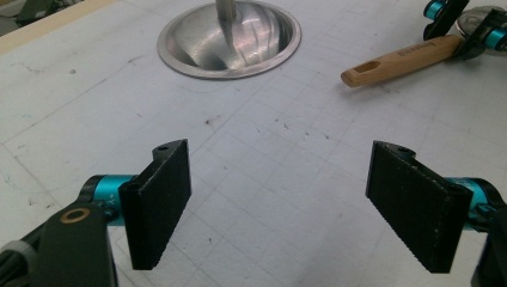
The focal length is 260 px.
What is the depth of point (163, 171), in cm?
8.2
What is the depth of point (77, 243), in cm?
5.4
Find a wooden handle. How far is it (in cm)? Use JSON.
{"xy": [417, 56], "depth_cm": 21.0}
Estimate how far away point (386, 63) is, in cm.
20.6
